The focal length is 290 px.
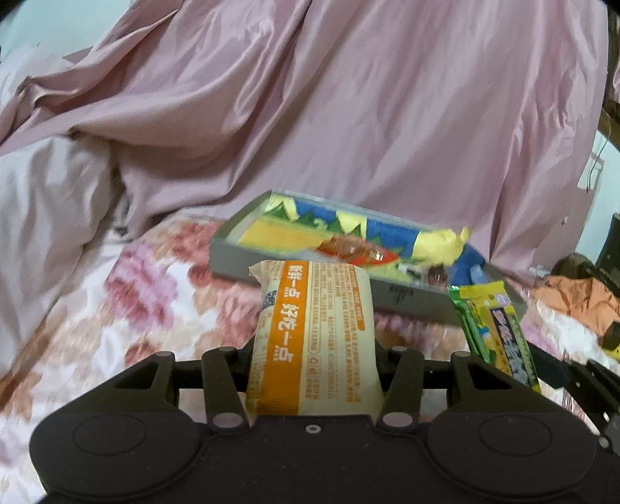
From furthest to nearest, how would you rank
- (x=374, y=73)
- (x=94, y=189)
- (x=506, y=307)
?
(x=374, y=73) → (x=94, y=189) → (x=506, y=307)

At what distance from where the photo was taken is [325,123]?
500 mm

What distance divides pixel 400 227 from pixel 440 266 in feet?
0.41

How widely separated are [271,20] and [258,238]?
0.37m

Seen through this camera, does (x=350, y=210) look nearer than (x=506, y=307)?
No

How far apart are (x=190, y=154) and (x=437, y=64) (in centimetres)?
45.5

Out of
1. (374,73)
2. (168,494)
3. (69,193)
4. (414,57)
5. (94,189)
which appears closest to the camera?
(168,494)

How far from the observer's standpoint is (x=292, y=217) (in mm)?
456

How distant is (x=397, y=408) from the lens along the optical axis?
6.3 cm

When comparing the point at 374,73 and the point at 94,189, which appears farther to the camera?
the point at 374,73

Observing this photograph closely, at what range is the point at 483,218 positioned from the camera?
0.61 m

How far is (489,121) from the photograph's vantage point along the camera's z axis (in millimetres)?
450

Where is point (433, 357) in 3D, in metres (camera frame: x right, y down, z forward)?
(0.132, 0.099, 0.289)

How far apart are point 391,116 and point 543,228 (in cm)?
48.2

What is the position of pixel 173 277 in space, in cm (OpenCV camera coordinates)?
(-14.9, 1.1, 28.2)

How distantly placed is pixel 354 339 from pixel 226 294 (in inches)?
8.04

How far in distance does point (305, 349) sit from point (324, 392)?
0.058 feet

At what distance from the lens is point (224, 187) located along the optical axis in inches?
17.66

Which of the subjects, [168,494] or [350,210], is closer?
[168,494]

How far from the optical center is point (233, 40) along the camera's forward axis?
34.4 centimetres

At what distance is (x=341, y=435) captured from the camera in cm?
5.5

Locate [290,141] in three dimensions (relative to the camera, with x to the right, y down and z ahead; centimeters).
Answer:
(-4.3, -23.6, 51.0)

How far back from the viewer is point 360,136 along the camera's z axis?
19.63 inches
